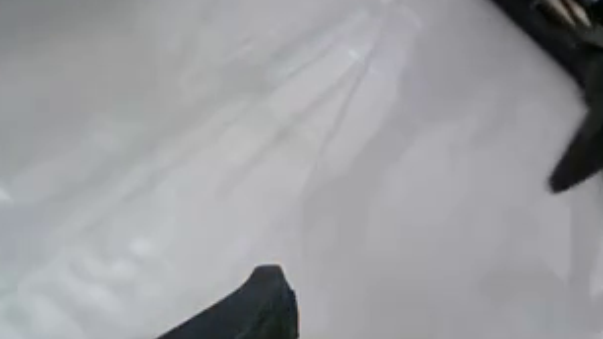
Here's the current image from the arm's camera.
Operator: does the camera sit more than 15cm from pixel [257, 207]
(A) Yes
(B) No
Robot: A
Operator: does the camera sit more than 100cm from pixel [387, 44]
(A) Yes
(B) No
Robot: B
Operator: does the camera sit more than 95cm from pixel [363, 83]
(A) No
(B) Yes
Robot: A
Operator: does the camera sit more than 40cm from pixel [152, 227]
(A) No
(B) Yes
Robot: A
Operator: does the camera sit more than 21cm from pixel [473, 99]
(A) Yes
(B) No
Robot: A
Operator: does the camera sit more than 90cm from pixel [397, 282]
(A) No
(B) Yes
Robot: A
